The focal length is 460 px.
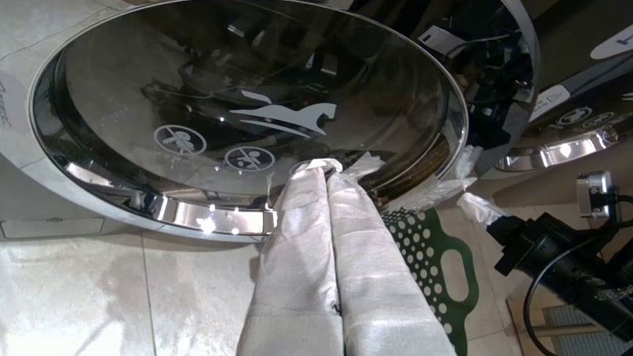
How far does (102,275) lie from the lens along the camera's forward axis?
903 millimetres

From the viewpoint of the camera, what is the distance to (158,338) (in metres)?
0.903

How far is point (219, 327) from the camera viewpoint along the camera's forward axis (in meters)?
0.973

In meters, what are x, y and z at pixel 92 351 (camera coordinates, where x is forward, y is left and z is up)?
(0.833, 0.434, -0.336)

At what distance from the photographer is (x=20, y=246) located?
832 millimetres

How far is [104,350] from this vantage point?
845mm

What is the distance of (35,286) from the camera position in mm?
833

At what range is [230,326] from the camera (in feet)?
3.225

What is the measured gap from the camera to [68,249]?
878 mm

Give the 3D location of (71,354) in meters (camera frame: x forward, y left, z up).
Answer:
(0.814, 0.467, -0.336)

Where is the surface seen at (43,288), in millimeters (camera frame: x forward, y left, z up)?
(839, 532, -215)

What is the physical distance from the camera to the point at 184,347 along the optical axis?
36.22 inches
